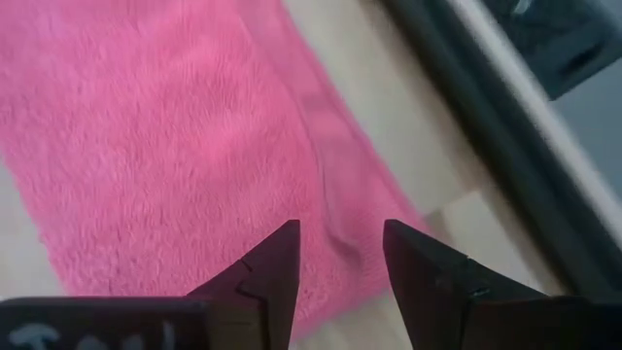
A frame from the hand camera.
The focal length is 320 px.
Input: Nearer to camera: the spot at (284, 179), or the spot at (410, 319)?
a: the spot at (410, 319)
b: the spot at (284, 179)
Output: a
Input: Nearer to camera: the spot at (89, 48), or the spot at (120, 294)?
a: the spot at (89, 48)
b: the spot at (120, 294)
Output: b
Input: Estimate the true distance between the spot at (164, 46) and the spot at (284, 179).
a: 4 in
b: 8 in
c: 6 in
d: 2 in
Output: a
